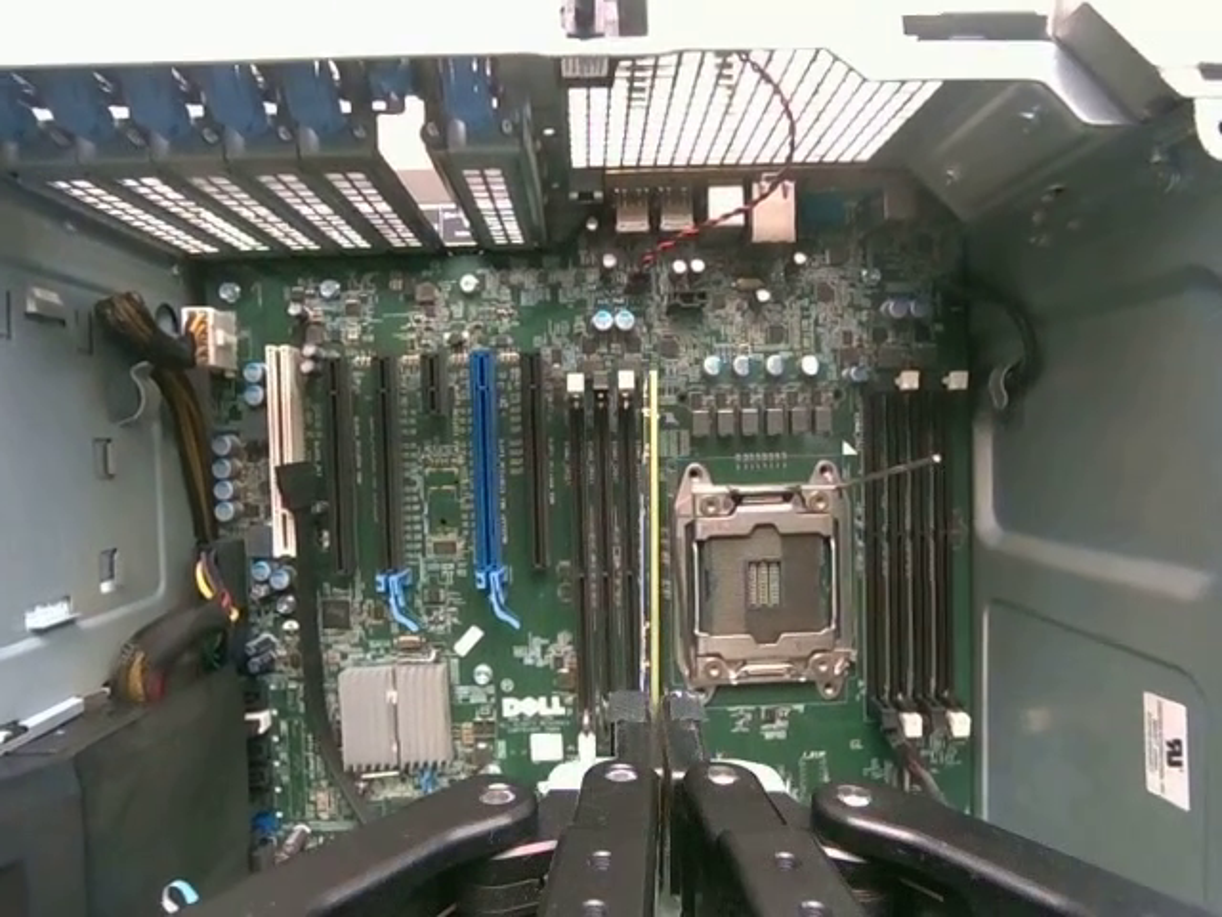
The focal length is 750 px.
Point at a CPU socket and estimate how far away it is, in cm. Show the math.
Position in the image: (760, 572)
Edge pixels: (759, 486), (765, 682)
Span in the image = sqrt((765 - 759)**2 + (682 - 486)**2) = 196 px
Actual span ~ 8.4 cm
Depth = focal length * actual span / span in the image = 750 * 8.4 / 196 = 32.1 cm
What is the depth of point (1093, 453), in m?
0.252
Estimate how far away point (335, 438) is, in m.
0.308
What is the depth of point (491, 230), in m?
0.285
